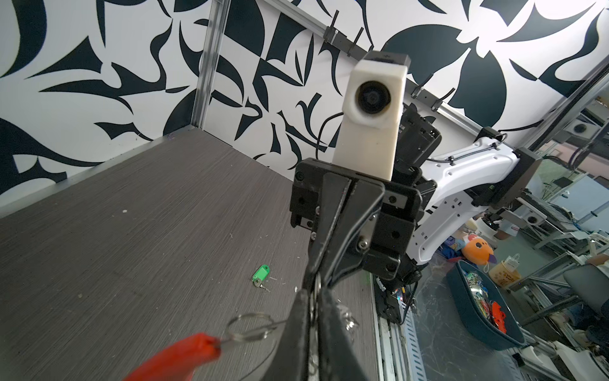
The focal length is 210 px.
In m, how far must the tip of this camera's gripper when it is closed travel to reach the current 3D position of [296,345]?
0.034

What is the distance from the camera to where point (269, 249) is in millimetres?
528

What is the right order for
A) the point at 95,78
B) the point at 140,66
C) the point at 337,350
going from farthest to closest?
1. the point at 140,66
2. the point at 95,78
3. the point at 337,350

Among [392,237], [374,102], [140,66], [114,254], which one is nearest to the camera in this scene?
[374,102]

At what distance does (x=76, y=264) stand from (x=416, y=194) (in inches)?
19.62

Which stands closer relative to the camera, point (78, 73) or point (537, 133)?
point (78, 73)

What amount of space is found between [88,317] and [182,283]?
0.382 feet

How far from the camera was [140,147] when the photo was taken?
59.1 cm

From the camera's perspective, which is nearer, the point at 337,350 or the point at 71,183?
the point at 337,350

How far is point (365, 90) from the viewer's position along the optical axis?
133 mm

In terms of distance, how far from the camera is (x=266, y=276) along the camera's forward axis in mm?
473

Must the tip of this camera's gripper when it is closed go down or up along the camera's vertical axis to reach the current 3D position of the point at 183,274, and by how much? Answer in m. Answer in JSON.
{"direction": "down", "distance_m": 0.111}

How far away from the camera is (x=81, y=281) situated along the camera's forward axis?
0.325 m

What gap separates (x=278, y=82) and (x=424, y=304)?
0.801 m

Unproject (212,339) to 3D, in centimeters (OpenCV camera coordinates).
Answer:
(-4.2, 6.2, 8.9)

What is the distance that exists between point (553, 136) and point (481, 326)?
56.4cm

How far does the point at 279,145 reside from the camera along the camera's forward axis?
0.814m

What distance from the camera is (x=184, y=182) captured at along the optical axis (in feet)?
1.822

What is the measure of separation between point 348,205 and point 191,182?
0.553m

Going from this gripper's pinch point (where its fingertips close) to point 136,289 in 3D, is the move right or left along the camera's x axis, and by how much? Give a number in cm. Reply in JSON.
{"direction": "left", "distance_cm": 28.9}

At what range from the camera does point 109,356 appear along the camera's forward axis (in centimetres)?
28.5

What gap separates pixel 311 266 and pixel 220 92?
2.644ft

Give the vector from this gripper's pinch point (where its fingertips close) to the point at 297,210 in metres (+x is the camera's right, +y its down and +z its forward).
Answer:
(-0.013, -0.026, 0.103)

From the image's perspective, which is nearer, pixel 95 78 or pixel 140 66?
pixel 95 78

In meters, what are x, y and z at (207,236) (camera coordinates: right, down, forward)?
(-0.235, 0.113, 0.477)

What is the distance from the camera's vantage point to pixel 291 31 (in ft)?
2.104

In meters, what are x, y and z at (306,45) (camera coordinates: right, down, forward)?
(-0.017, -0.391, 0.652)
